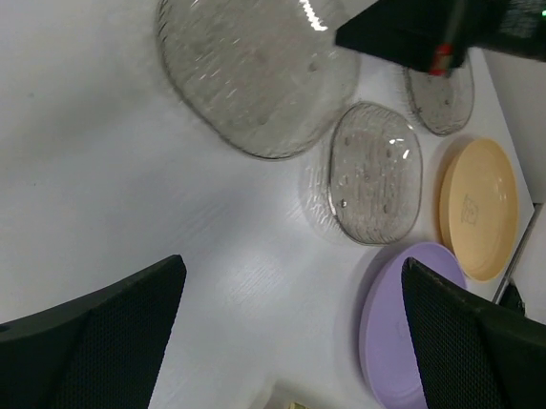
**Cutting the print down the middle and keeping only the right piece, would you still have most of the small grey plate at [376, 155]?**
yes

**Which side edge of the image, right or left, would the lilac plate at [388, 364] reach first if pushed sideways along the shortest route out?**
right

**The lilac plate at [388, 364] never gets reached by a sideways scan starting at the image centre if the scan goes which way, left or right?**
left

